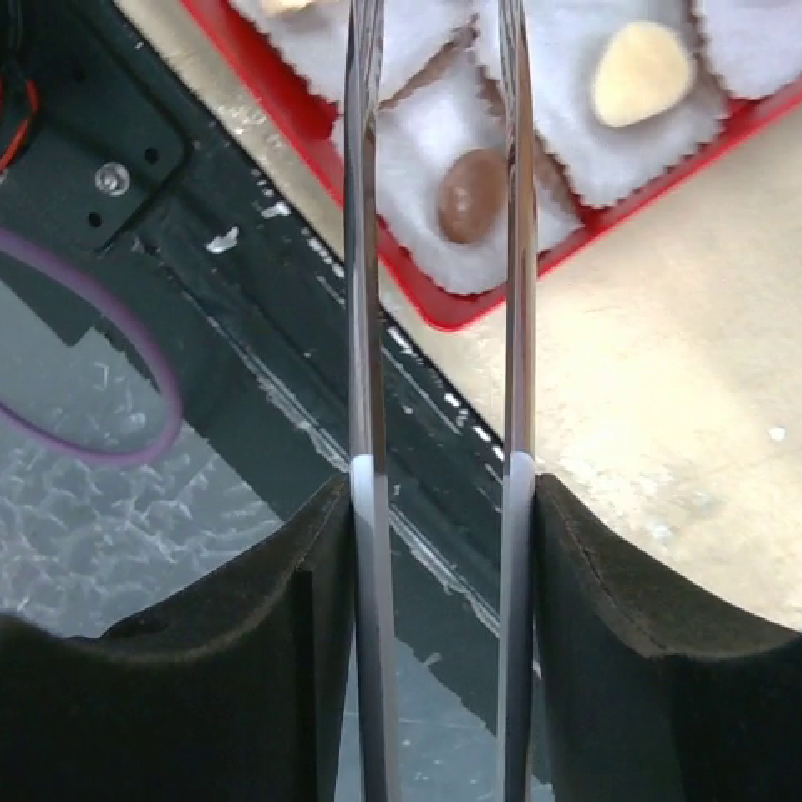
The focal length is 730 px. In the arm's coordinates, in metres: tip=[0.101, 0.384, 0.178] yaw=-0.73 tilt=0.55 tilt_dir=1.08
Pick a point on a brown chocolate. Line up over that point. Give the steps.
Brown chocolate: pixel (472, 201)
Spot straight below the gripper: (508, 306)
Offset right in the picture: about -0.013 m
Offset up in the picture: about 0.045 m
Picture right, in the arm's axes = (cos(yaw), sin(yaw)) = (cos(-0.73), sin(-0.73)) = (0.745, -0.667)
Picture up, in the arm's axes = (-sin(yaw), cos(yaw)) = (0.667, 0.745)
Move = offset right * picture right + offset up * picture up = -0.013 * (0.745, -0.667) + 0.045 * (0.667, 0.745) = (0.020, 0.042) m
New position = tip + move = (0.101, 0.384) + (0.020, 0.042) = (0.121, 0.426) m
Distance to move = sqrt(0.020^2 + 0.042^2) = 0.047 m
Lined up already (within 0.02 m)? 0.047 >= 0.02, so no
